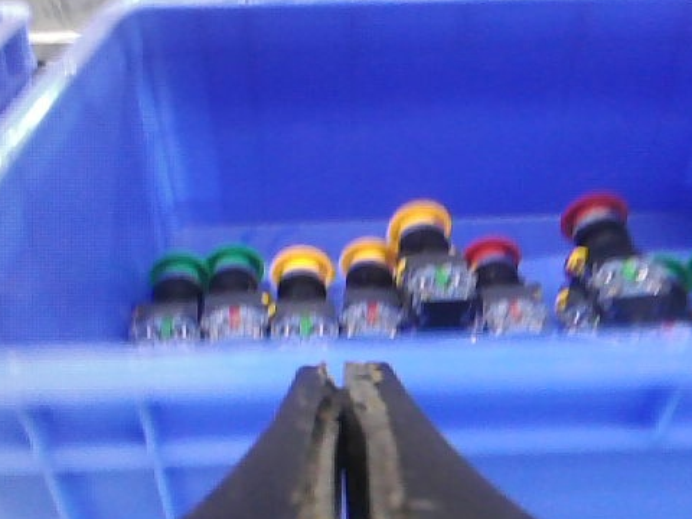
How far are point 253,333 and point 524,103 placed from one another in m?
0.233

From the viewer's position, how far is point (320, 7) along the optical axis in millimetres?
425

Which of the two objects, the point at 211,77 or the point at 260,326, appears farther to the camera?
the point at 211,77

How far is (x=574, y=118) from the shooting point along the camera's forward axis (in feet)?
1.547

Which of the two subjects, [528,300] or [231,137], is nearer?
[528,300]

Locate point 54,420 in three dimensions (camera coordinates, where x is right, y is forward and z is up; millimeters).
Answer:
(-75, 183, -41)

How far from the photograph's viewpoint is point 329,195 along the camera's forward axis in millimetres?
501

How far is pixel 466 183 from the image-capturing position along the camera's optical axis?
0.499 meters

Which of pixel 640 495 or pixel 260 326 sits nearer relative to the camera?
pixel 640 495

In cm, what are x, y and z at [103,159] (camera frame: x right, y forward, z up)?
(-12.6, 36.6, 5.2)

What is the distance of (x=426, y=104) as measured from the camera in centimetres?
46.2

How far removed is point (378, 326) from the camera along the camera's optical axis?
396mm

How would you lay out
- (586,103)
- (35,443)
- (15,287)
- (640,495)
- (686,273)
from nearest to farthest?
(35,443) < (640,495) < (15,287) < (686,273) < (586,103)

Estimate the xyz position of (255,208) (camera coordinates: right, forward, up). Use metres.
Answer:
(-0.065, 0.504, 0.037)

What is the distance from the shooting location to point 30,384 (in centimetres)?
16.9

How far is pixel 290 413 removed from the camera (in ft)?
0.336

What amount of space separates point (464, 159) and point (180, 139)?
0.633 ft

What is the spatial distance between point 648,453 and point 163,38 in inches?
14.01

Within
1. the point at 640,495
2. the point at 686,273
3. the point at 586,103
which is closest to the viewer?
the point at 640,495

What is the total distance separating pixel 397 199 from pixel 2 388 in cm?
36.3

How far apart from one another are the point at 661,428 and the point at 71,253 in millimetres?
248

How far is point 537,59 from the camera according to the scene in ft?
1.463

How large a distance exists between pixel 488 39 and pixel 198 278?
230mm
